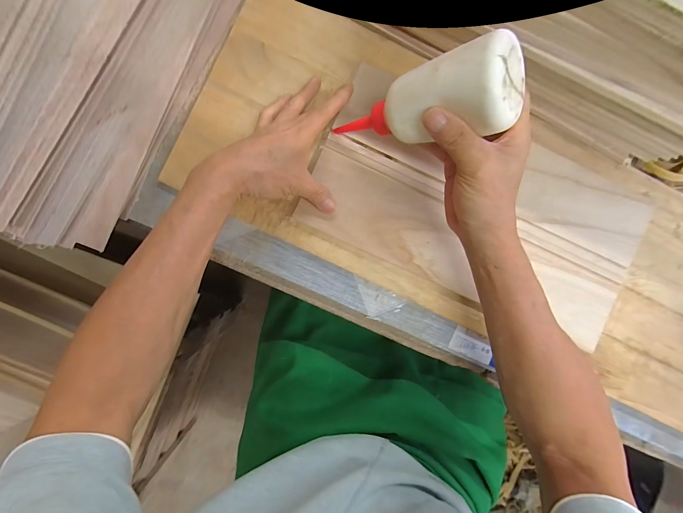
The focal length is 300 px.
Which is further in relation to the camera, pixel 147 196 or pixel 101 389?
pixel 147 196

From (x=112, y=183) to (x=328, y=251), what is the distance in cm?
22.6

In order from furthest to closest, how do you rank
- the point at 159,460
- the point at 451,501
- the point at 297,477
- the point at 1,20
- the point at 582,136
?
the point at 159,460, the point at 582,136, the point at 451,501, the point at 297,477, the point at 1,20

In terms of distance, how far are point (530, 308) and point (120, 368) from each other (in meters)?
0.33

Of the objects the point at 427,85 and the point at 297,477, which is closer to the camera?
the point at 427,85

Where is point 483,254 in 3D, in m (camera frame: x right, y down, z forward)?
(0.121, -0.002, 0.257)

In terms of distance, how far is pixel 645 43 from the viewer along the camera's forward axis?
24.3 cm

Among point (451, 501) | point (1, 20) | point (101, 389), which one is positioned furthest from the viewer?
point (451, 501)

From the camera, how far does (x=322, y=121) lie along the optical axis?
0.975 feet

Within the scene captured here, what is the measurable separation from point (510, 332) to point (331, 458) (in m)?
0.21

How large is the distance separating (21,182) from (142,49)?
0.15 meters

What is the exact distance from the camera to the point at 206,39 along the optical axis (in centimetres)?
33.6

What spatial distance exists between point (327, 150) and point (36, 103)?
0.23m

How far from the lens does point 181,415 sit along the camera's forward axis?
859mm

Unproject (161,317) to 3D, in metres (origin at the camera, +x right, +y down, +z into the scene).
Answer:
(-0.145, 0.049, 0.243)

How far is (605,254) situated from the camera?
0.35 m

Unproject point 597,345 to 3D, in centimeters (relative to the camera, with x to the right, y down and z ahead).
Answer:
(30.0, 10.4, 35.4)

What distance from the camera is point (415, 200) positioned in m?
0.34

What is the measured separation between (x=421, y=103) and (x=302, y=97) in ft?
0.49

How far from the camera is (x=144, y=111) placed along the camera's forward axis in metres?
0.30

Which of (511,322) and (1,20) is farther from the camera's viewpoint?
(511,322)

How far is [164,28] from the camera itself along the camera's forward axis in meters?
0.27

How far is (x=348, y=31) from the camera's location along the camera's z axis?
34.2 centimetres
